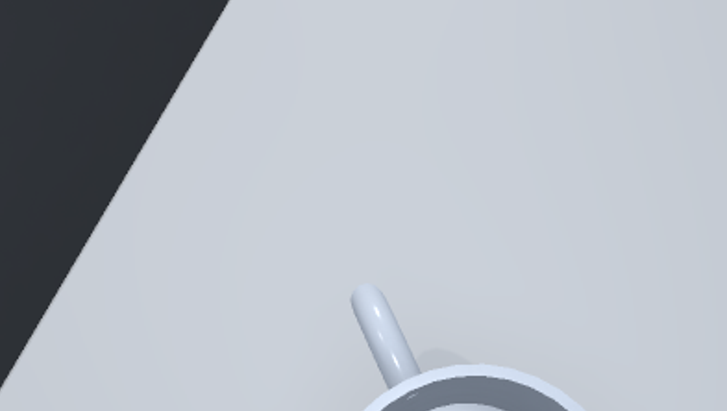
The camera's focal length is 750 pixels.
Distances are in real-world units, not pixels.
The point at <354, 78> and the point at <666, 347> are 0.16 m apart.
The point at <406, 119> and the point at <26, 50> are 0.58 m apart.
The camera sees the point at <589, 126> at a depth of 0.30 m.
